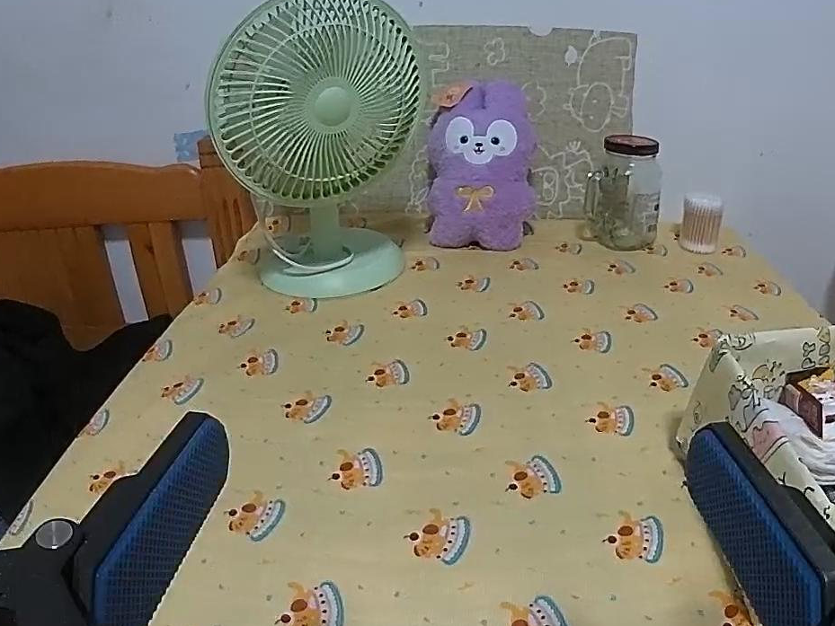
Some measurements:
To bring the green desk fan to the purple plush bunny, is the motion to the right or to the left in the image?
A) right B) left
A
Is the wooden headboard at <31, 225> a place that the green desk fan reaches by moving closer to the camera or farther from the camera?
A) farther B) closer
A
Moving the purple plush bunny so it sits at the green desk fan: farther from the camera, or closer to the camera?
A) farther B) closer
B
